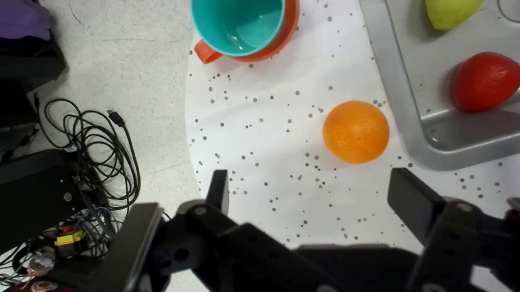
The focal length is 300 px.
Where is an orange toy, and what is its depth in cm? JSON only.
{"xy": [356, 132], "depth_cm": 18.3}
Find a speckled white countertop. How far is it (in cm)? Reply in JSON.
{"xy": [264, 142], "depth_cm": 24.1}
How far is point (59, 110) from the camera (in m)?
0.93
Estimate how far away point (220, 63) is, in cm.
23.2
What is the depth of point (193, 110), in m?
0.25
